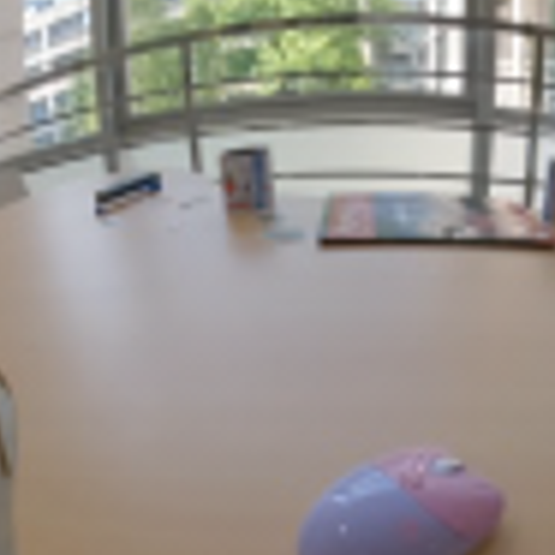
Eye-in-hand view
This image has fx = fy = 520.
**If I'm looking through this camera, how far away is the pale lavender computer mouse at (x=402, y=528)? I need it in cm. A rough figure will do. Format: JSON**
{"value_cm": 19}

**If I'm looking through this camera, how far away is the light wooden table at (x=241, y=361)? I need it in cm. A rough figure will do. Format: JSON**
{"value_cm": 38}

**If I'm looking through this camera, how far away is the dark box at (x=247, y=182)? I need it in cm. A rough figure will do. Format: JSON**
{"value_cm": 72}

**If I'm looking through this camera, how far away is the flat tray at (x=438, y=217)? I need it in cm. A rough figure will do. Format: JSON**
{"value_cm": 63}

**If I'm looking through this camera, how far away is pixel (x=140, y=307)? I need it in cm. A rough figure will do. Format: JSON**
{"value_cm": 49}

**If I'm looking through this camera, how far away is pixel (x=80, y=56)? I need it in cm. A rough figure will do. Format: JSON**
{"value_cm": 211}

